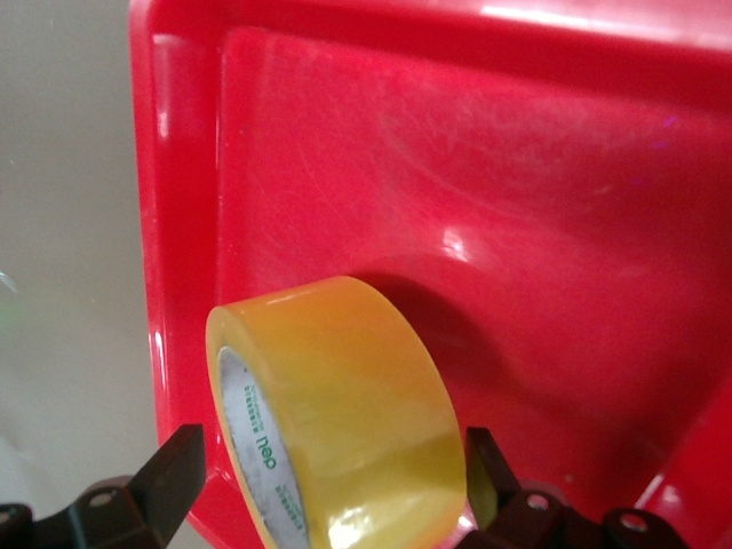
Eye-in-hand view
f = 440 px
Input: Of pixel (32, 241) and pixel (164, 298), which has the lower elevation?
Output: pixel (32, 241)
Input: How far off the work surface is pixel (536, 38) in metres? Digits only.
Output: 0.020
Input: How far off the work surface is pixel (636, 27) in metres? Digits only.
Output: 0.026
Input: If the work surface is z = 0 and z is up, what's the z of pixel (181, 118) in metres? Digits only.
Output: 0.019
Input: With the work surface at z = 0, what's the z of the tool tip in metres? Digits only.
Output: 0.046
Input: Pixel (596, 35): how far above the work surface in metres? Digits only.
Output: 0.024
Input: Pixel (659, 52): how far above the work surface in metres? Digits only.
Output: 0.022
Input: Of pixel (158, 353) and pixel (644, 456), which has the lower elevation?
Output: pixel (644, 456)
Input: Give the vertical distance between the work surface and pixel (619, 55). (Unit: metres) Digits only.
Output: 0.019
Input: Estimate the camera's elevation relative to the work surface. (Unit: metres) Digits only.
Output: 0.152
